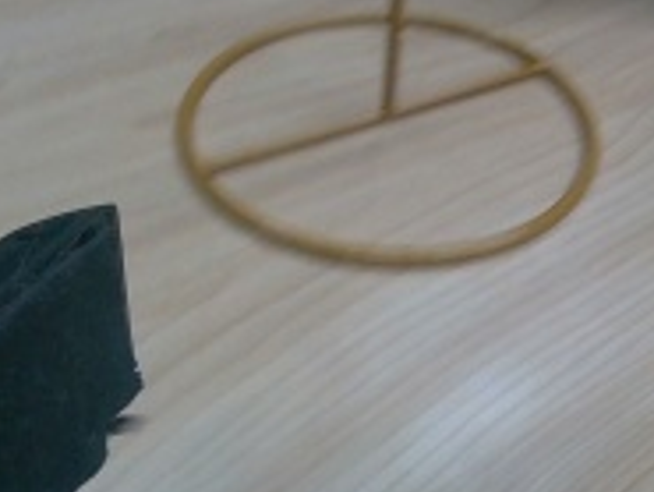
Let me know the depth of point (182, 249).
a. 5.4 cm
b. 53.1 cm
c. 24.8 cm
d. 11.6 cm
c
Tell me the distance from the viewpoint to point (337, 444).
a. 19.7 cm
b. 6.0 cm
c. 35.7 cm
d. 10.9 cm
a
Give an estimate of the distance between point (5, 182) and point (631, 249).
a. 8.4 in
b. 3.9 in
a
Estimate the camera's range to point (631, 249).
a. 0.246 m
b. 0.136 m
a
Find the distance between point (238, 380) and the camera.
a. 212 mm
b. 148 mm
a
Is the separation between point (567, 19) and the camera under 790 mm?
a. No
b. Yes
b
